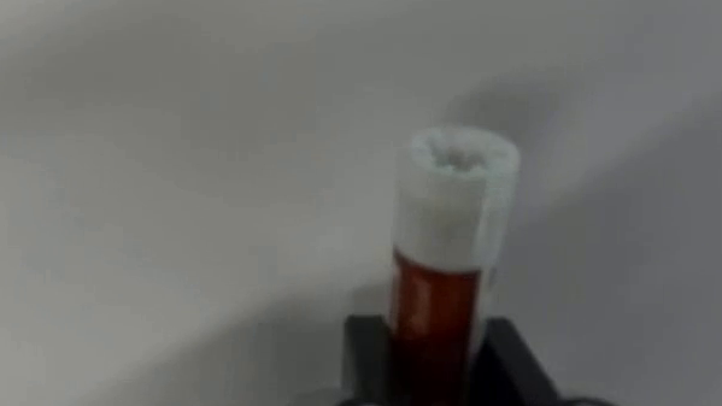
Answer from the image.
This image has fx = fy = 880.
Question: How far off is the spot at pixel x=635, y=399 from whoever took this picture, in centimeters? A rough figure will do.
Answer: I'd say 23 centimeters.

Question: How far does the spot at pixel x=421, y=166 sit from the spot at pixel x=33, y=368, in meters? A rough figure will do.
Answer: Approximately 0.08 meters.

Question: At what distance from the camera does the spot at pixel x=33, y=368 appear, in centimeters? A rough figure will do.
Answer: Approximately 16 centimeters.

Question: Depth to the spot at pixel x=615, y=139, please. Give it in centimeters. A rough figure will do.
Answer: About 21 centimeters from the camera.

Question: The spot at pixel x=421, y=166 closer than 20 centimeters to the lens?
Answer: yep

